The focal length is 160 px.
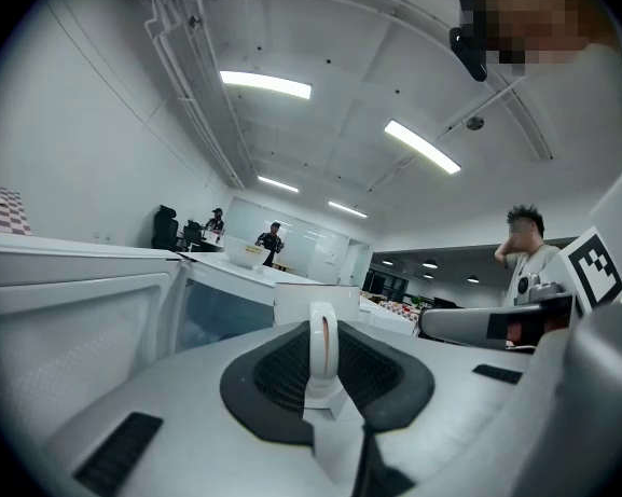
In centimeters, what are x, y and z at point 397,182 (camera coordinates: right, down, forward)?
(222.9, -171.2, 370.2)

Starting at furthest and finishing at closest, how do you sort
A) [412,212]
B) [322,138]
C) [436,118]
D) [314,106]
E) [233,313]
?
[412,212] > [322,138] > [314,106] > [436,118] > [233,313]

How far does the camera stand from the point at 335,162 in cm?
396.3

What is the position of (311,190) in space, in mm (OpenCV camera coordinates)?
(-14, -2083, 5594)

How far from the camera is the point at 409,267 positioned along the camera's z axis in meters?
4.82

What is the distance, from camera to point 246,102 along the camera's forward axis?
2.63m

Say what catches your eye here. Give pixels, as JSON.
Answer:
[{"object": "handle", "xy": [321, 342]}]

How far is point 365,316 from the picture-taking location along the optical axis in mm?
278

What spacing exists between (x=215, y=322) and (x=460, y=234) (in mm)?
3811

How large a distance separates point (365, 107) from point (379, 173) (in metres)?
1.90

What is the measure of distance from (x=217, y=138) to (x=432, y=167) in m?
4.73

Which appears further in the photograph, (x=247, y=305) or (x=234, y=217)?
(x=234, y=217)

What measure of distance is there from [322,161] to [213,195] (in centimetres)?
329.6

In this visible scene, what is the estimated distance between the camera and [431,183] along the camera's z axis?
3110 millimetres

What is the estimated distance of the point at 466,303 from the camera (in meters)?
3.26

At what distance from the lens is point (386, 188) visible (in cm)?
413.3

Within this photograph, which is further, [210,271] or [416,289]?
[416,289]

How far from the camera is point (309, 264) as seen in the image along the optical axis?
17.393 feet
